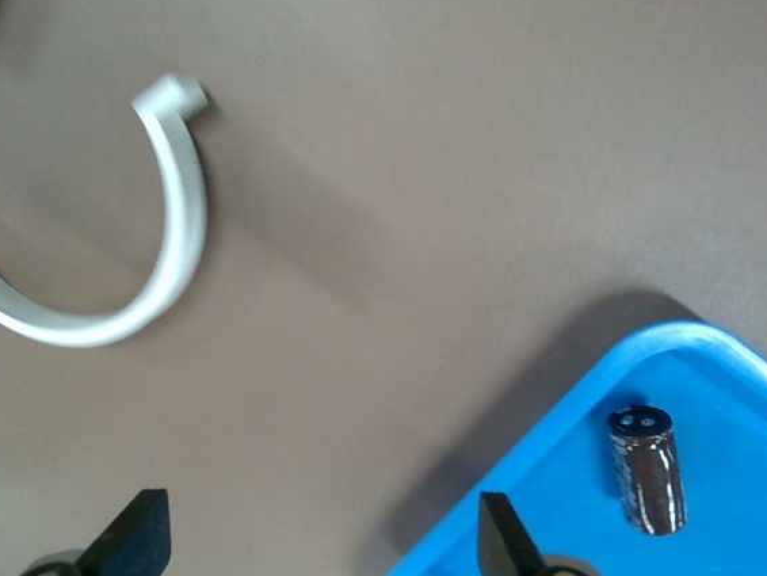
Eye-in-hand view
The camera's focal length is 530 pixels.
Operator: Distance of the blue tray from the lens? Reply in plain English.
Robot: I'd estimate 26.4 cm.
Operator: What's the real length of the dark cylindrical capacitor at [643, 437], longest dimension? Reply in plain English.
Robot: Roughly 6.5 cm.
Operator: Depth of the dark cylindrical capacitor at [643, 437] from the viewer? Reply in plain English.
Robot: Somewhere near 25.1 cm.
